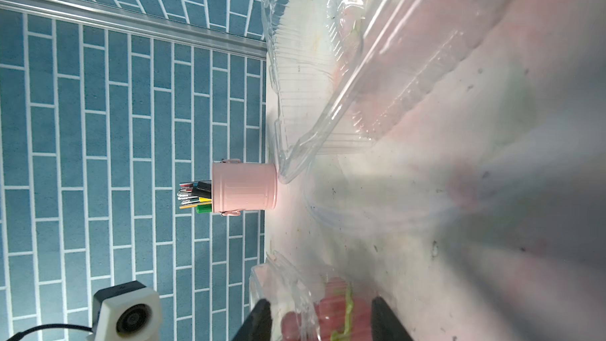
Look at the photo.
right of the claw: the container at 244,182? Reply YES or NO.
Answer:
NO
depth of the container at 244,182
Measure in mm.
Answer:
around 414 mm
